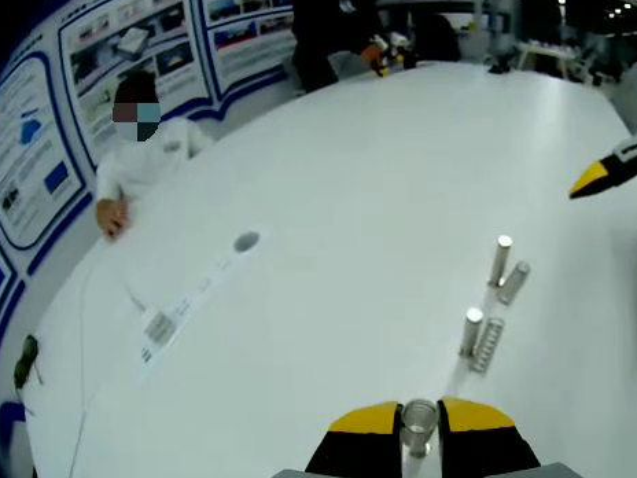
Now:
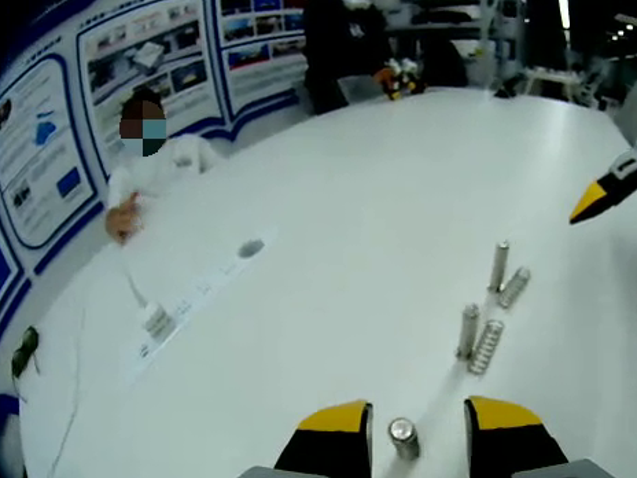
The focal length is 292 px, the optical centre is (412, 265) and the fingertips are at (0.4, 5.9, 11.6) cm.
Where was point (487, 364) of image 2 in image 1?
[488, 361]
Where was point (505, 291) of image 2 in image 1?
[505, 286]
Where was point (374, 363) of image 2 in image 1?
[378, 362]
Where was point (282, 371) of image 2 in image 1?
[287, 374]
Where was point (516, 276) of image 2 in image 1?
[516, 270]
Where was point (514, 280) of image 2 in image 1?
[513, 275]
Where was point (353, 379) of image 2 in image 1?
[358, 380]
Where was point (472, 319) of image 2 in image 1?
[475, 324]
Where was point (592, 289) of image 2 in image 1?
[588, 282]
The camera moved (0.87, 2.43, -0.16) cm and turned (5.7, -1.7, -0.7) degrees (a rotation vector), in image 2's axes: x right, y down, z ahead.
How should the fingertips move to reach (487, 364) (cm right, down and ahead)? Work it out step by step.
Same point in image 1: (488, 361)
Lens distortion: small
With the camera's turn undone = (488, 361) rotated by (-5.7, 1.7, 0.7) degrees = (499, 396)
Parallax in y = 396 − 364 = 32 px
Pixels from centre = 396 − 265 = 131 px
Depth = (focal length × move down − pixels from centre × move ahead) ÷ parallax = (292 × 2.43 − 131 × (-0.16)) ÷ 32 = (709.56 − (-20.96)) ÷ 32 = 730.52 ÷ 32 = 22.8 cm
Right of the camera ≈ 6.3 cm
Down from the camera ≈ 8.3 cm
From the fingertips = (right, down, depth) − fingertips = (6.3, 8.3, 22.8) − (0.4, 5.9, 11.6) = (5.9, 2.4, 11.2) cm
Would closing now pinch that exact spot? no
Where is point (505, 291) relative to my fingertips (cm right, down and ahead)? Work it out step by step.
Same point in image 1: (505, 286)
Lens distortion: small
With the camera's turn undone = (505, 286) rotated by (-5.7, 1.7, 0.7) degrees = (515, 317)
Parallax in y = 317 − 291 = 26 px
Pixels from centre = 317 − 265 = 52 px
Depth = (focal length × move down − pixels from centre × move ahead) ÷ parallax = (292 × 2.43 − 52 × (-0.16)) ÷ 26 = (709.56 − (-8.32)) ÷ 26 = 717.88 ÷ 26 = 27.6 cm
Right of the camera ≈ 9.1 cm
Down from the camera ≈ 2.6 cm
From the fingertips = (right, down, depth) − fingertips = (9.1, 2.6, 27.6) − (0.4, 5.9, 11.6) = (8.7, -3.3, 16.0) cm
Would closing now pinch that exact spot? no
